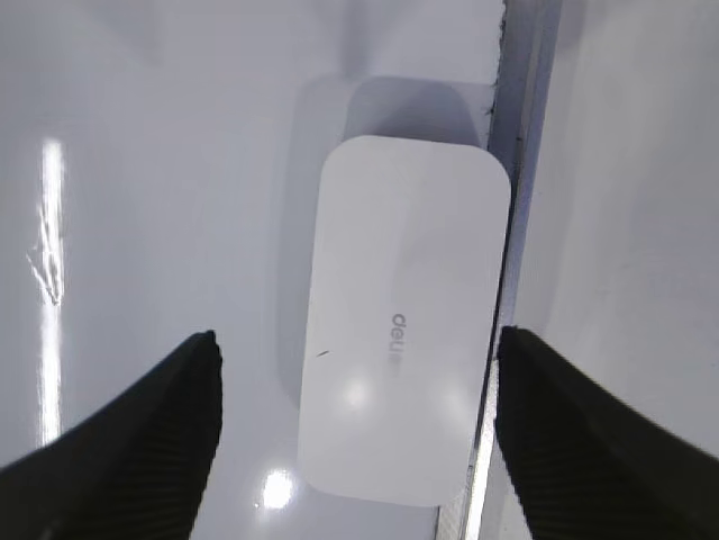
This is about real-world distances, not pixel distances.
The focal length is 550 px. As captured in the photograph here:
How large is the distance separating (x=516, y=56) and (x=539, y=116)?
0.023 metres

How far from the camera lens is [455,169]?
18.3 centimetres

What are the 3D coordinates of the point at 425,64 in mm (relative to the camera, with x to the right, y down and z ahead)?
(23, -67, 200)

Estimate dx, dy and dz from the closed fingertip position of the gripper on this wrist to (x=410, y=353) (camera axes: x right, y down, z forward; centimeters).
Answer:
(1.9, 1.2, 7.6)

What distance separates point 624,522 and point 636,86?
172 mm

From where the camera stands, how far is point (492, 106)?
0.201 m

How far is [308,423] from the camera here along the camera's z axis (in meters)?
0.207

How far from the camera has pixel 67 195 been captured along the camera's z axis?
0.739 ft

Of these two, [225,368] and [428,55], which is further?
[225,368]

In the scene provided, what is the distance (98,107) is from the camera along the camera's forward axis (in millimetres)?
216

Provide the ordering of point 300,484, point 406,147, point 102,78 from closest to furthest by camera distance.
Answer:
point 406,147 < point 102,78 < point 300,484

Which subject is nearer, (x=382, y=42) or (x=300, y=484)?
(x=382, y=42)

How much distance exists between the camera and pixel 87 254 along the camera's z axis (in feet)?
0.756

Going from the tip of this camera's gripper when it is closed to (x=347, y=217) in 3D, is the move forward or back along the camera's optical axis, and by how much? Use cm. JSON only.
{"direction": "forward", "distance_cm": 6.8}

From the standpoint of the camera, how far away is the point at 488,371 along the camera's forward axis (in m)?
0.220

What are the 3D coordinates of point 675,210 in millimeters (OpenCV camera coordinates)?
(117, -14, 207)

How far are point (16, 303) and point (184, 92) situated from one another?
119 mm

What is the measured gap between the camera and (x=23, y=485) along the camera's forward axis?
6.7 centimetres

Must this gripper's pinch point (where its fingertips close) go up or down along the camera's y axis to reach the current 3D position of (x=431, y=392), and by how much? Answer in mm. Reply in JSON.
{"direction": "down", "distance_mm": 26}

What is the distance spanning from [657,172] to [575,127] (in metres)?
0.035

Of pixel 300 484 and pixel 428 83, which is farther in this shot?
pixel 300 484

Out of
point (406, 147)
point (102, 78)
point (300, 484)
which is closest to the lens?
point (406, 147)

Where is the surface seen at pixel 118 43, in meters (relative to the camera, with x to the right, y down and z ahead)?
(-0.092, -0.077, 0.209)

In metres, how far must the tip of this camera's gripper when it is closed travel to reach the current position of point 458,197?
0.084

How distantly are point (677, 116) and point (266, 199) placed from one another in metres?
0.154

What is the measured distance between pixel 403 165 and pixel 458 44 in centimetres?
5.1

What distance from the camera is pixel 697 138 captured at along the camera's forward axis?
0.658 ft
